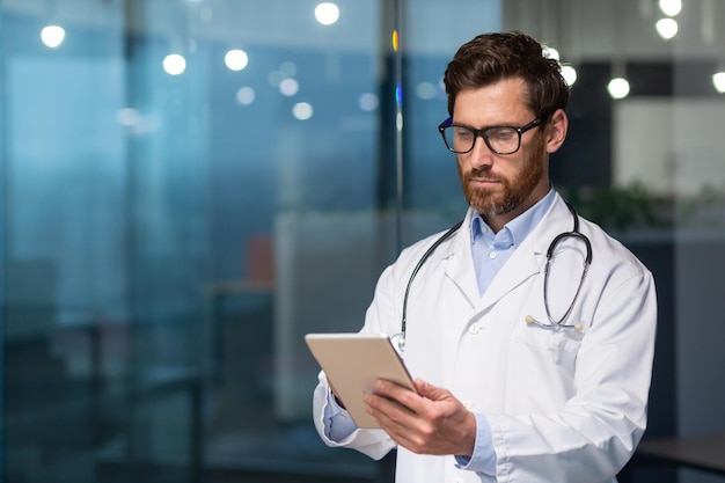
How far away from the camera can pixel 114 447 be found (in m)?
3.80

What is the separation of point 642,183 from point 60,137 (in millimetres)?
2047

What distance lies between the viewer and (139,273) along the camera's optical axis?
3.83m

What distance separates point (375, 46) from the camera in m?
3.63

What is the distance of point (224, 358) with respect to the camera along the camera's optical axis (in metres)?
3.87

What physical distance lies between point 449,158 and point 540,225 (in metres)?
1.26

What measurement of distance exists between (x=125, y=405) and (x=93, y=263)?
20.6 inches

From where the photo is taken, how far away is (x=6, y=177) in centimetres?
370

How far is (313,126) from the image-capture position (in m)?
3.77

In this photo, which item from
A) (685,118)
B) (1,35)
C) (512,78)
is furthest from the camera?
(1,35)

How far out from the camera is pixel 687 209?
9.07ft

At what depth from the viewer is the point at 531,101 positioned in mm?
1766

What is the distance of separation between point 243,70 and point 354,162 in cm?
54

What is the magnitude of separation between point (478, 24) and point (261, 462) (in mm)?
1826

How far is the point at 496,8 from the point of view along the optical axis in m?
2.84

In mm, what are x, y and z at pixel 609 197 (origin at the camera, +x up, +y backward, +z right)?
(114, -2770, 642)

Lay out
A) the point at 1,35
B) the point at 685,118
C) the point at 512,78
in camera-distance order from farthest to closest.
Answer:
the point at 1,35 > the point at 685,118 > the point at 512,78

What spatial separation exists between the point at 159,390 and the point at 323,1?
150 cm

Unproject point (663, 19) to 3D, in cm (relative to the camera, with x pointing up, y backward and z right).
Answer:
(58, -277, 78)

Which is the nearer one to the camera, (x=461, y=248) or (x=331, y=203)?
(x=461, y=248)

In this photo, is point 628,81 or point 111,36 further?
point 111,36

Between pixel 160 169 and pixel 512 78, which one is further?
pixel 160 169

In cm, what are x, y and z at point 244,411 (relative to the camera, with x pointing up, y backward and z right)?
(-61, -385, -42)
